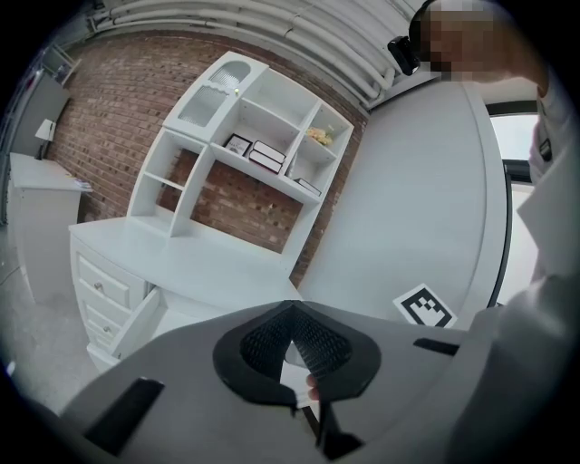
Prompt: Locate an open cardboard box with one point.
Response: Not visible.

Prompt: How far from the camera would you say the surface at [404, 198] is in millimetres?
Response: 660

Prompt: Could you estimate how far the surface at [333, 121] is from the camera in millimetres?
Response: 803

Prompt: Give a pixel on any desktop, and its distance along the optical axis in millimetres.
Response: [191, 264], 479 mm

